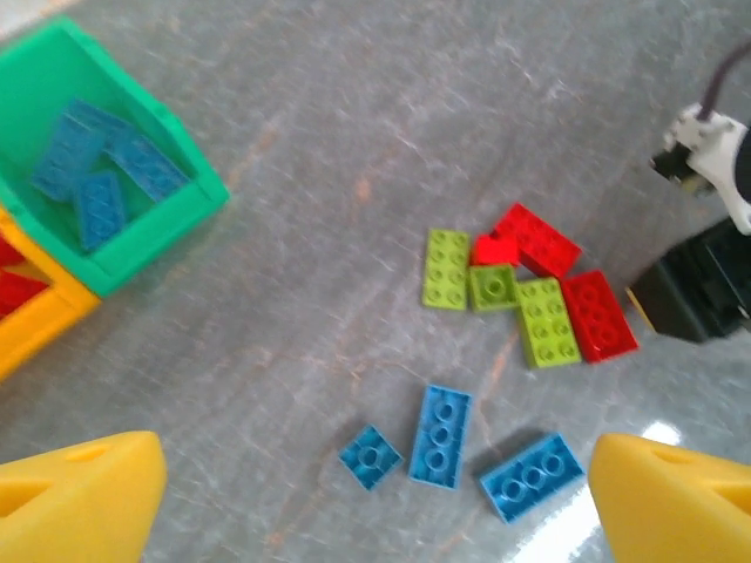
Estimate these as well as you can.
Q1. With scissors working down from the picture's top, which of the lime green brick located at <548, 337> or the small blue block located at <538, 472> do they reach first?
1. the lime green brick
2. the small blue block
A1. 1.

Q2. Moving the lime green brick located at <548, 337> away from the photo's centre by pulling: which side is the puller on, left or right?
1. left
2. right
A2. 2.

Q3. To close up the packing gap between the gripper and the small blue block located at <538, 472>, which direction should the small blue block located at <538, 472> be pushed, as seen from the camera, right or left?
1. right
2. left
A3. 2.

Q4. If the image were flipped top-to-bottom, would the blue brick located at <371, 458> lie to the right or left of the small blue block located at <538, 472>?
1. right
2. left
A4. 2.

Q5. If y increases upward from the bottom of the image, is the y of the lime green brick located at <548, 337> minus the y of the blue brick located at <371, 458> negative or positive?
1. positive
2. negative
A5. 1.

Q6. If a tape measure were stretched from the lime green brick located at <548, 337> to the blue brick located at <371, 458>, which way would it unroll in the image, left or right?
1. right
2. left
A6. 2.

